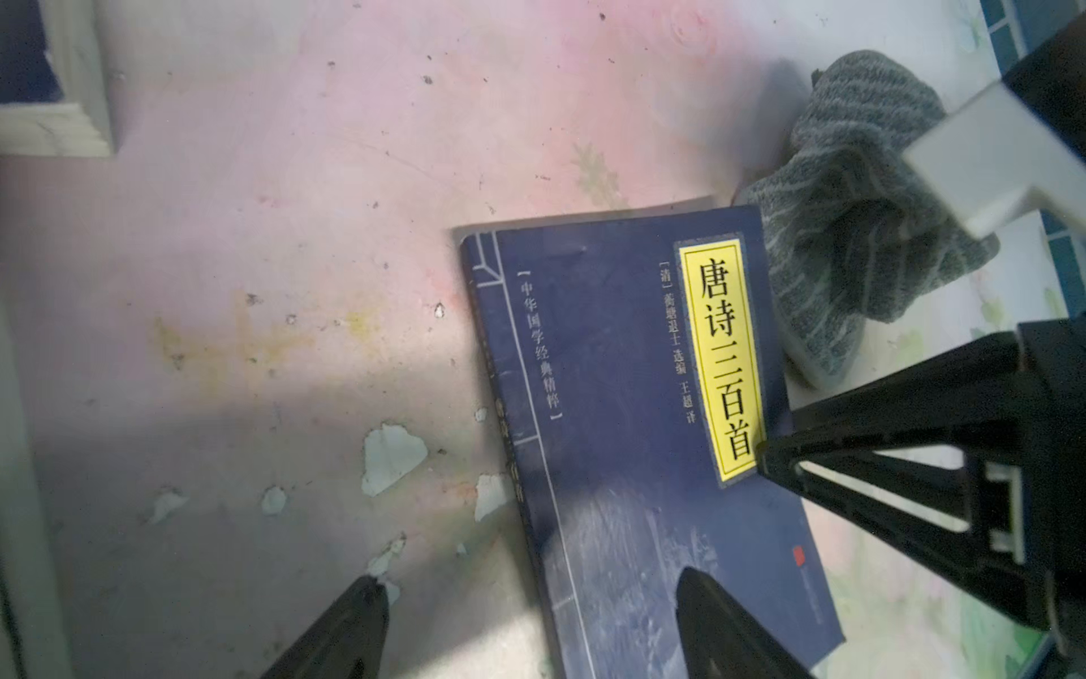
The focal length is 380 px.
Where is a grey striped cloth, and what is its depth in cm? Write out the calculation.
Location: (851, 234)
Opposite edges: (810, 94), (901, 317)
Size in pixels = √((901 - 810)² + (317 - 94)²) = 241 px
True size ≈ 11.0 cm
Distance = focal length · true size / size in pixels = 380 · 11.0 / 241 = 17.3 cm
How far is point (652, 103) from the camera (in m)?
0.173
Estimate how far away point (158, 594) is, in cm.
9.0
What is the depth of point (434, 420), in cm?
12.0
